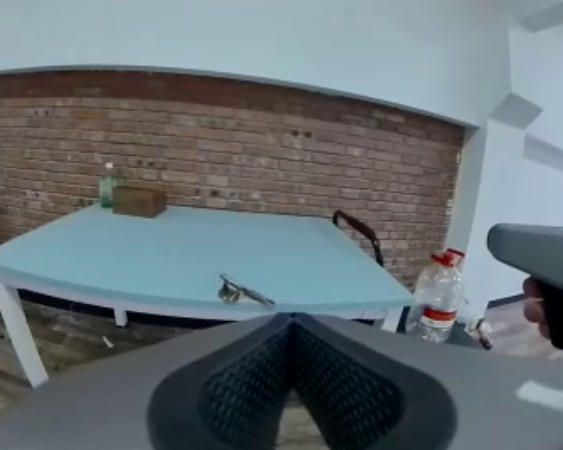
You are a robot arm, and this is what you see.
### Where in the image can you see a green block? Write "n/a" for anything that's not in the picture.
n/a

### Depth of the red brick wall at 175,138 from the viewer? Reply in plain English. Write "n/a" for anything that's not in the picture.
The red brick wall at 175,138 appears at a camera distance of 117.2 centimetres.

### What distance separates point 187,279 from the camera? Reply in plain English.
Along the camera's viewing axis, point 187,279 is 61.8 centimetres out.

